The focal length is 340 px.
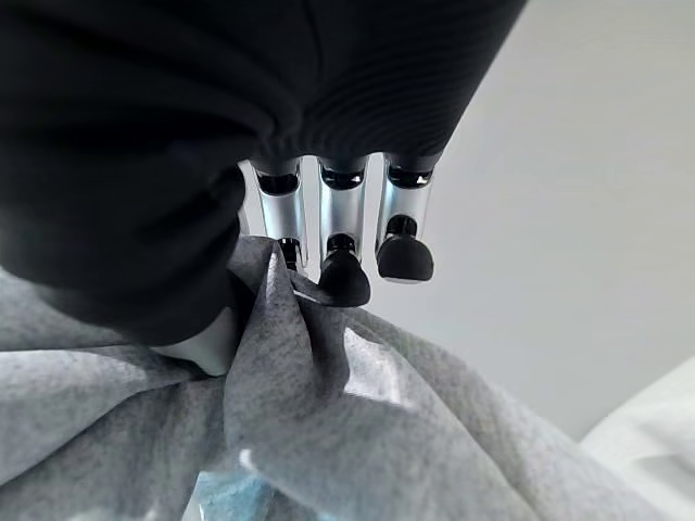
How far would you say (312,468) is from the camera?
73mm

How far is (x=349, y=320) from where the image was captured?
0.311ft

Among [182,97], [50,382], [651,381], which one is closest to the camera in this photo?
[182,97]

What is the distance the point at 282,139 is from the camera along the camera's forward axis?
77 millimetres

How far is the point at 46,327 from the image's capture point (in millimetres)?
75

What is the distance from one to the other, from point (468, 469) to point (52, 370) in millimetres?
87

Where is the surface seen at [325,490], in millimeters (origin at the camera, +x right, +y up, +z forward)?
(-1, -44, 71)

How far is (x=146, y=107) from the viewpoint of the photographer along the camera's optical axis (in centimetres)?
4.7

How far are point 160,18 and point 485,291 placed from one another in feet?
1.953

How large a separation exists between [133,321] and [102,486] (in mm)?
39

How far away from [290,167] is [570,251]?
575mm

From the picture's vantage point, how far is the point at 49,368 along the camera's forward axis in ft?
0.232

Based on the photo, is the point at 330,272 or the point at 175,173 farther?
the point at 330,272

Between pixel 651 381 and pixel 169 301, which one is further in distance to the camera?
pixel 651 381

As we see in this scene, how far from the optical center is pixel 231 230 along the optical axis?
0.240 feet

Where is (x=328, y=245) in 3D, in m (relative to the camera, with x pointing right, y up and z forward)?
(-0.001, 0.013, 0.142)

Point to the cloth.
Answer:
(358, 435)

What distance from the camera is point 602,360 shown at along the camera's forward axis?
0.504m
